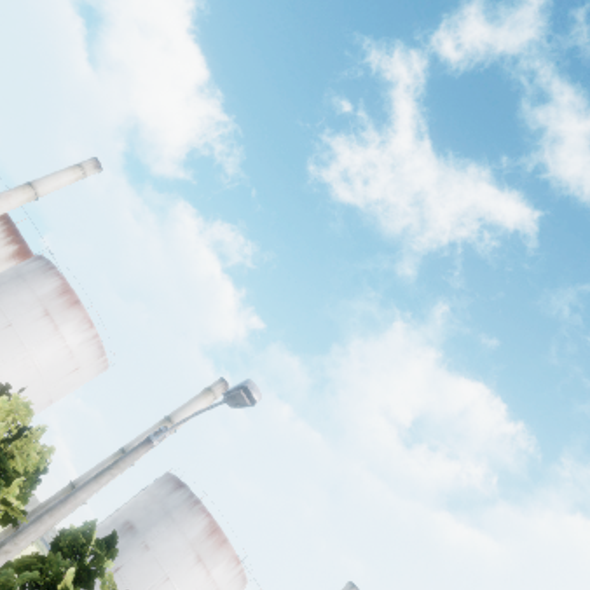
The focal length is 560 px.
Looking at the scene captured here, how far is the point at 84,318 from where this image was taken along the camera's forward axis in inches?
1964

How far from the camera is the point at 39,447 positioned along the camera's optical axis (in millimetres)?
22718

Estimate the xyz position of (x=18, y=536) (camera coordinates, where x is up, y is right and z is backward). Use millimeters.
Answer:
(-4369, -5118, -10707)

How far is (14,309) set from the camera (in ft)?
156

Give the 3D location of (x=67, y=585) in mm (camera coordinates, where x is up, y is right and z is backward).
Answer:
(-11481, -9200, -23545)

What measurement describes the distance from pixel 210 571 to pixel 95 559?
29.5 m

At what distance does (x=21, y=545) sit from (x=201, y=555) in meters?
44.0

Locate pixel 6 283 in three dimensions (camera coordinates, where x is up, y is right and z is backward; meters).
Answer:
(1.29, -25.47, -48.99)

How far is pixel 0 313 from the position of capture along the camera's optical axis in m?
47.0

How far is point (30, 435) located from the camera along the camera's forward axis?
21.9 m

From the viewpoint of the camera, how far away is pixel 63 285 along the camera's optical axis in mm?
49653

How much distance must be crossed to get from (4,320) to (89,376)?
964 centimetres

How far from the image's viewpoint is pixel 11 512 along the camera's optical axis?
800 inches

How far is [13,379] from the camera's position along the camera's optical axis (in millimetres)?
46857

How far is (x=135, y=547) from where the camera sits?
50.0 m
